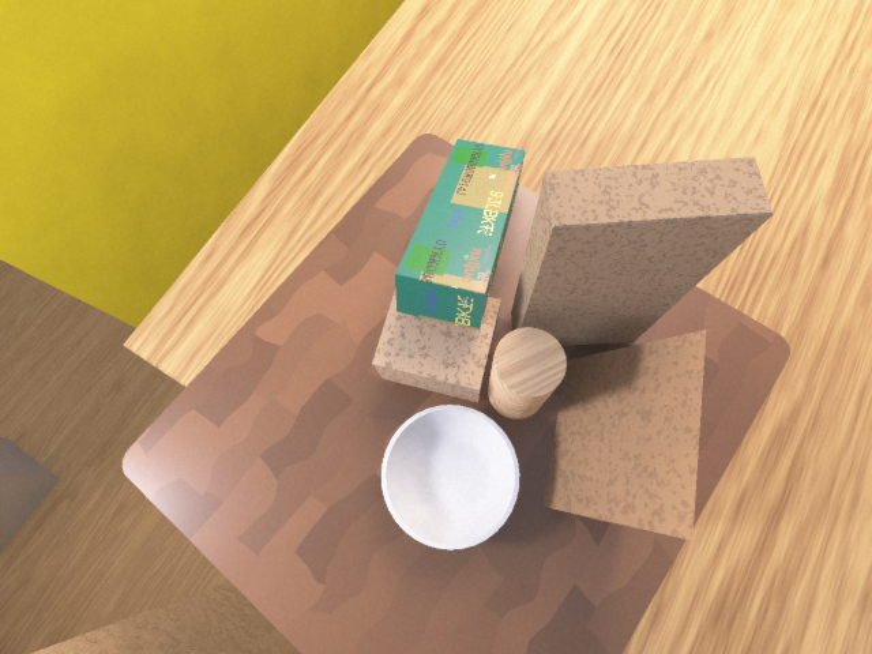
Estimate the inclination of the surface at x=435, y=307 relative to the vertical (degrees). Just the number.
20
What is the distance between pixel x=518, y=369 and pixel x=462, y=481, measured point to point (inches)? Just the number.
4.2
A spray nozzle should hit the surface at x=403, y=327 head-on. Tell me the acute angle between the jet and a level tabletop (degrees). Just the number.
90
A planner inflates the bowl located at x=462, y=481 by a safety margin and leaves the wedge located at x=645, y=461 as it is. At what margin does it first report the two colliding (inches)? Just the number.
1.1
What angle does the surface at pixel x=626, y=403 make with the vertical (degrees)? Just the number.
27
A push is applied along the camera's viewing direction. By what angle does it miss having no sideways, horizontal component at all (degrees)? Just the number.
20
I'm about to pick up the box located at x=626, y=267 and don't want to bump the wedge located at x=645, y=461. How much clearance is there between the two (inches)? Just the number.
0.4
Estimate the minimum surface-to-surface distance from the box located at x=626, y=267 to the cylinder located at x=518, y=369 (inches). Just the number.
0.5
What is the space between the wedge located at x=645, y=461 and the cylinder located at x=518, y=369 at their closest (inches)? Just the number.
0.5
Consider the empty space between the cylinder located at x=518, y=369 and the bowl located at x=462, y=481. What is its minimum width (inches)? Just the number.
0.4
